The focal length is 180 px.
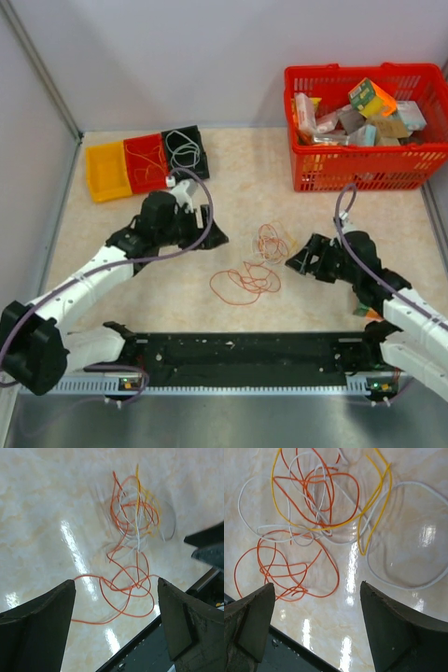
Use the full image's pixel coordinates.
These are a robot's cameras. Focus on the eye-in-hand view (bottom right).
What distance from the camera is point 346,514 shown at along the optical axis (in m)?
0.214

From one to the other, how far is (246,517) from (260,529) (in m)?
0.054

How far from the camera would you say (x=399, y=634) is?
0.080 m

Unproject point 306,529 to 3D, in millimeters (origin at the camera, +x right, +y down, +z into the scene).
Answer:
(-41, -42, 252)

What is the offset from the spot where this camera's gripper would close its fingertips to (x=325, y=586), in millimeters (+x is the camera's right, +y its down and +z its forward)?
(0, 14, 99)

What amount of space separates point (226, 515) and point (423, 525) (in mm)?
412

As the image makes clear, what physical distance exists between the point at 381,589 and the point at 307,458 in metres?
0.191

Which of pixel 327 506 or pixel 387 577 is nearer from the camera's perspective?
pixel 387 577

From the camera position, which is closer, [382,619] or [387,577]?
[382,619]

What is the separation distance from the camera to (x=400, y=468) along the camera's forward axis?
174mm

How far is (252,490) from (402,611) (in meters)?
0.338

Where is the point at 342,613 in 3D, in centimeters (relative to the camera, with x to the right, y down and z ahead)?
(0.8, 6.9, 23.5)

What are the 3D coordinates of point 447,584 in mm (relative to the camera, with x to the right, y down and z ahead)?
(95, 21, 163)

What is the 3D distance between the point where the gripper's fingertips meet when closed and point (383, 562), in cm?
8.1

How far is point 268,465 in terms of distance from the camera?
0.945 feet

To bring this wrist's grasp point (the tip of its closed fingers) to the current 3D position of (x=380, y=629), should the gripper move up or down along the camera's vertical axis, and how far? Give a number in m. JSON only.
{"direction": "down", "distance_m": 0.017}

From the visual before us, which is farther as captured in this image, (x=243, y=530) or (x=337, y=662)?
(x=243, y=530)

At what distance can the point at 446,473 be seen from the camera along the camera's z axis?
0.154 metres

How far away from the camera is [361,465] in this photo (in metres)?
0.196

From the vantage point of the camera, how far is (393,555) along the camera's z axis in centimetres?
18.7

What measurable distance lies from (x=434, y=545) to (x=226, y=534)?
43.0cm

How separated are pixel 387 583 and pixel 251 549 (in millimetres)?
278

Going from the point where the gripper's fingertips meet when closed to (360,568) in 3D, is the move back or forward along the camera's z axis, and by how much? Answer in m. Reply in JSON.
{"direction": "forward", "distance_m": 0.064}

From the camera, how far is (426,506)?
0.541 ft

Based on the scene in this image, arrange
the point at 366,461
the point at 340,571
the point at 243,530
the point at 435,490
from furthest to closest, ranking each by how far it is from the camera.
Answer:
the point at 243,530
the point at 340,571
the point at 366,461
the point at 435,490

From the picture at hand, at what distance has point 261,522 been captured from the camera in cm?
32.0

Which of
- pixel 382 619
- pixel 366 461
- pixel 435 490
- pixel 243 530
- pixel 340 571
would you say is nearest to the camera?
pixel 382 619
